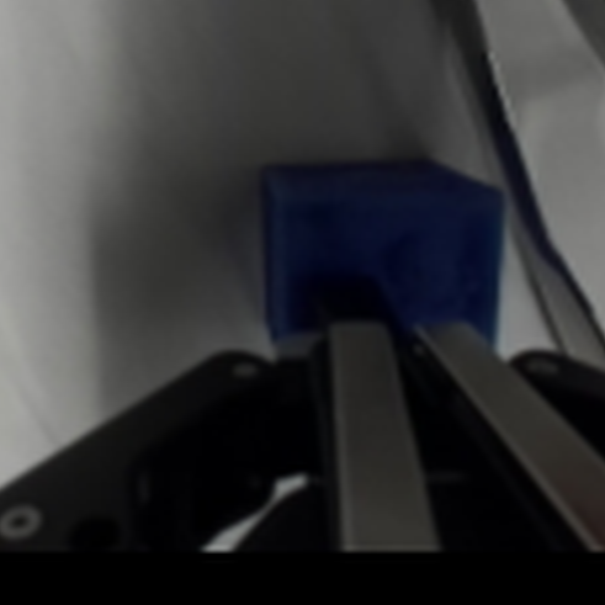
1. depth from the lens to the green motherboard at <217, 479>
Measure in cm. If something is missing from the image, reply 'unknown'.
unknown
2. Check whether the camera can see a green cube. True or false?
false
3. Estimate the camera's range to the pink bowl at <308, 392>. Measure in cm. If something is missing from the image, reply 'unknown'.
unknown
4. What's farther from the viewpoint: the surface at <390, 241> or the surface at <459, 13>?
Comparing how far the surface at <390, 241> and the surface at <459, 13> are from the camera, the farther is the surface at <459, 13>.
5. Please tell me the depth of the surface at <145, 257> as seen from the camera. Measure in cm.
In camera coordinates, the surface at <145, 257> has a depth of 20.6cm.
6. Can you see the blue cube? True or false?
true
